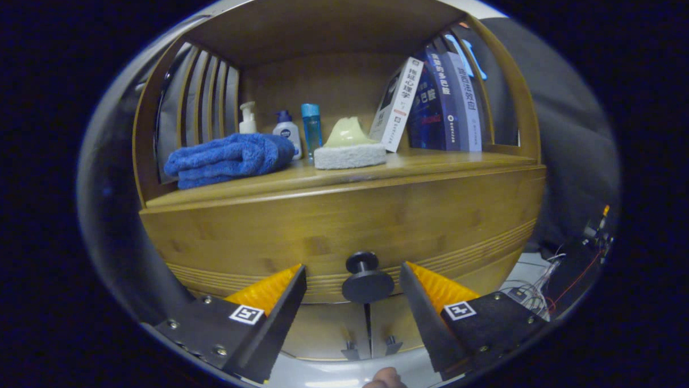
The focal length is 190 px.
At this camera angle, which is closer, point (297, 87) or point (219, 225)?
point (219, 225)

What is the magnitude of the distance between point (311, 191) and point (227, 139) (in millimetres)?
151

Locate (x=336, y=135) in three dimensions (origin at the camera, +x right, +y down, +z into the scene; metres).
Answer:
(-0.008, -0.066, 0.174)

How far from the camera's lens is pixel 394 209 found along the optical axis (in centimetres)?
14.4

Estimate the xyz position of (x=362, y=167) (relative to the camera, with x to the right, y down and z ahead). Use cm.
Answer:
(1.6, -2.8, 16.8)

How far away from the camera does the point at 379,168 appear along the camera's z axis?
6.08 inches

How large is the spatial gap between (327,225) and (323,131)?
395mm

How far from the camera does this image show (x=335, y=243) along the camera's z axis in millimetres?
148

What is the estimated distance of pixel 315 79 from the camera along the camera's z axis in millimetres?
426

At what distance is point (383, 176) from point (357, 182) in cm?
2.2

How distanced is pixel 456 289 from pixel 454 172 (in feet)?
0.375

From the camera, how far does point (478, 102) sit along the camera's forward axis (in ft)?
0.792

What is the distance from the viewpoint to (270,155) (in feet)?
0.662

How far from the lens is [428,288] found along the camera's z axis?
9.9 cm

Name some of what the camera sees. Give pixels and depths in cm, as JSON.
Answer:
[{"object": "shut wooden drawer", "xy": [337, 224], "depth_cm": 14.4}, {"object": "round dark knob", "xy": [366, 277], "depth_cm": 11.5}]

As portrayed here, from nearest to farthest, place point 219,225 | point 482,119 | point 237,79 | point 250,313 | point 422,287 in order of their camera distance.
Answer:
1. point 250,313
2. point 422,287
3. point 219,225
4. point 482,119
5. point 237,79

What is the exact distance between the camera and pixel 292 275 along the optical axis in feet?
0.425

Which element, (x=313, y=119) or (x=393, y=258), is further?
(x=313, y=119)
